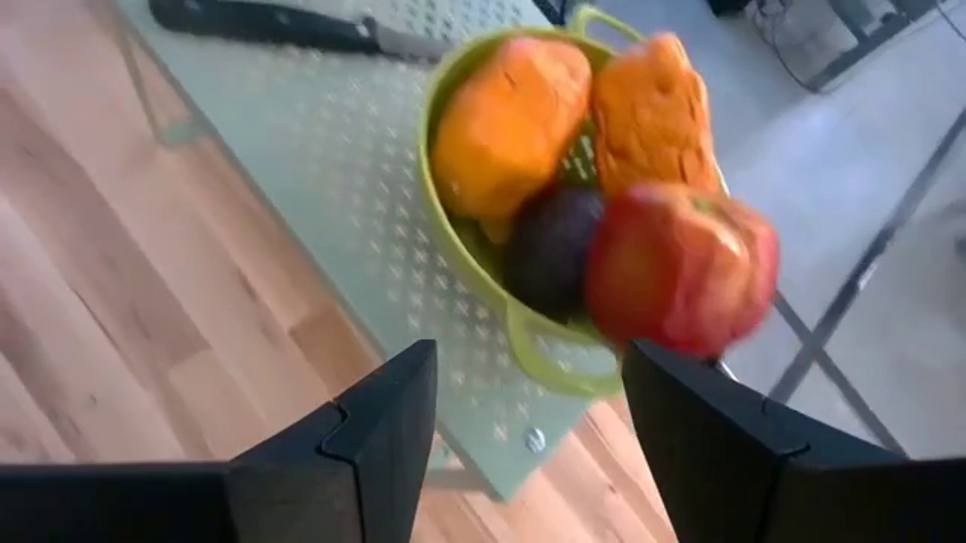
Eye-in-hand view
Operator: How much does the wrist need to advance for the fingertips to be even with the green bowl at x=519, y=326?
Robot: About 2.1in.
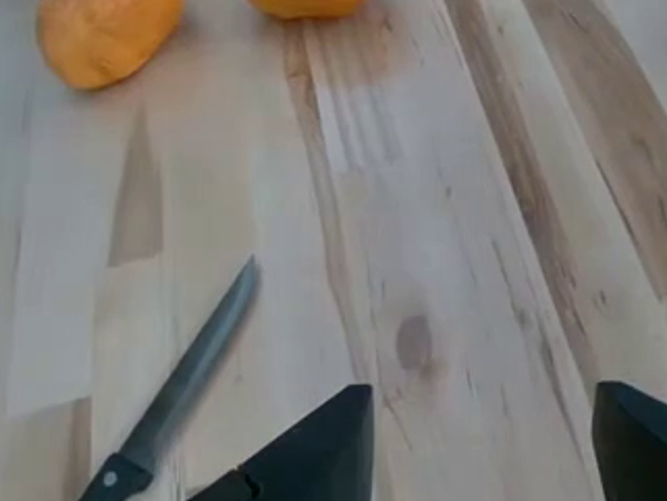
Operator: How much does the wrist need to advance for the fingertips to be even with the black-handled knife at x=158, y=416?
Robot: About 6.5in.
